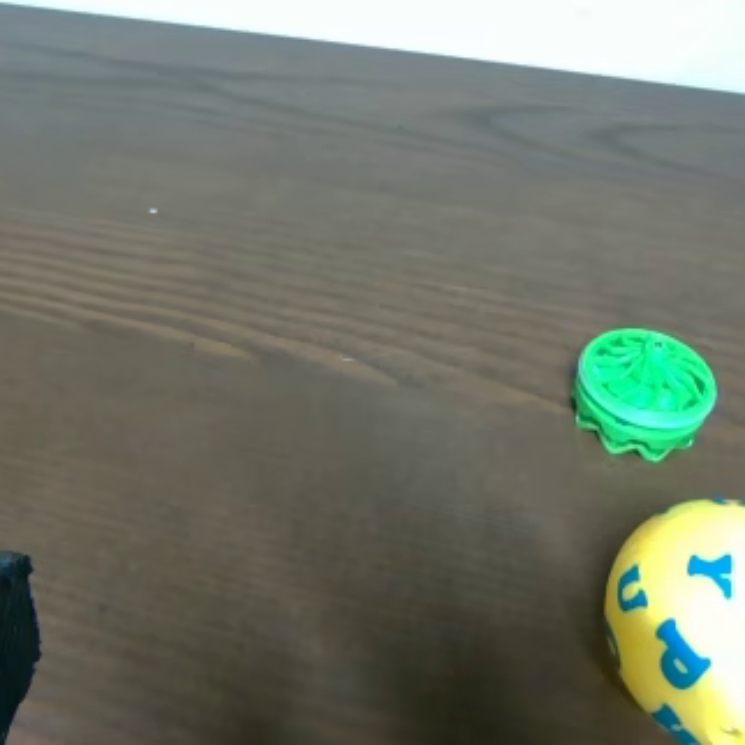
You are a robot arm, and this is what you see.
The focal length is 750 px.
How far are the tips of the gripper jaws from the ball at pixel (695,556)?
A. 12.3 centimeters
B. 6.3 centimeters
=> A. 12.3 centimeters
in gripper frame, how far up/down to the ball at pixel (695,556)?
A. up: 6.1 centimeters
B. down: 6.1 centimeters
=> B. down: 6.1 centimeters
